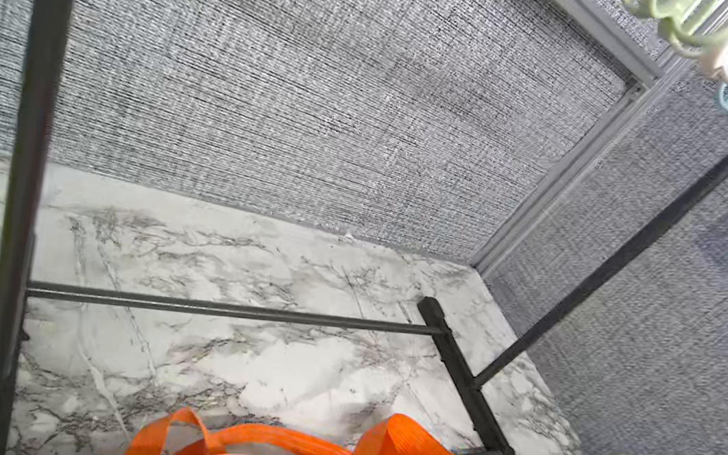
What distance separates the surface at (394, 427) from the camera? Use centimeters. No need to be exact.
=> 41
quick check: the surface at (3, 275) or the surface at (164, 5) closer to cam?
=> surface at (3, 275)
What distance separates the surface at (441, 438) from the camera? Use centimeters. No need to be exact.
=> 59
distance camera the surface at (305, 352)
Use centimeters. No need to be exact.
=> 55
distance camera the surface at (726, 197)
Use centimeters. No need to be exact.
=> 74
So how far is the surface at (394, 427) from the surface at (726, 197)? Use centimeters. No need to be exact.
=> 65
